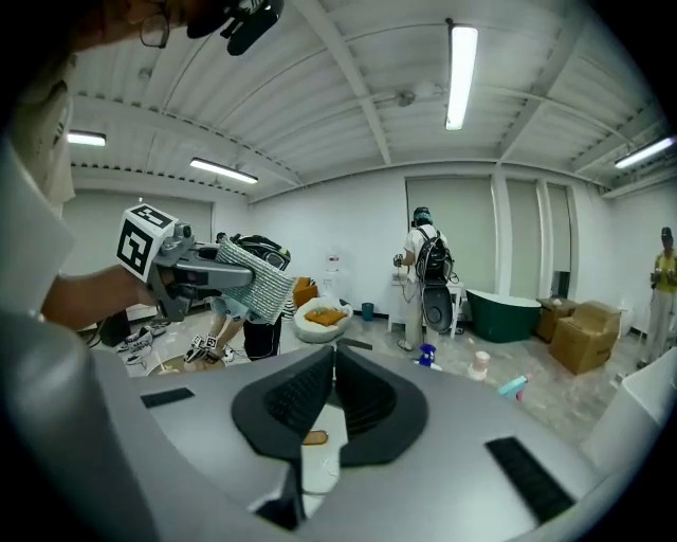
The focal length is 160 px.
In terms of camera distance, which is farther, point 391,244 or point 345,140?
point 391,244

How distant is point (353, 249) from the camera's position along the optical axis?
2.943 meters

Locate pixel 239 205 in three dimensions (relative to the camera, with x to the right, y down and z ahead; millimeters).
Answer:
(-2722, -1724, 3820)

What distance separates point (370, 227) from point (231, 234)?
3543 millimetres

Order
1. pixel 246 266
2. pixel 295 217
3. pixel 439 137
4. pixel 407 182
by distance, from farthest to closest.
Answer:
pixel 295 217, pixel 407 182, pixel 439 137, pixel 246 266

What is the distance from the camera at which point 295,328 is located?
7.291 ft

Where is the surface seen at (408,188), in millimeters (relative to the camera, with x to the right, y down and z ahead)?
(1250, -1424, 2553)

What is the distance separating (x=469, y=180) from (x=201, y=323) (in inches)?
215.24

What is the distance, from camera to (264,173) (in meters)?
2.872

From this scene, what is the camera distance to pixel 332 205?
304.4 centimetres

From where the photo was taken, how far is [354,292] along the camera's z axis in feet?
9.825

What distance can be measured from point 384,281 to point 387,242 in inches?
26.44

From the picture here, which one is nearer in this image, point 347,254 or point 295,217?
point 347,254

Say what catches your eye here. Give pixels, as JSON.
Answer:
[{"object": "knob", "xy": [313, 436]}]

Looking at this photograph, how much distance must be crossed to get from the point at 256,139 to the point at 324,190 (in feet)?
5.230

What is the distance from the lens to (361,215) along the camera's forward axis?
283.9 centimetres

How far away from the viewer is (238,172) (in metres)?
2.115

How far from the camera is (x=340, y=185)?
115.90 inches
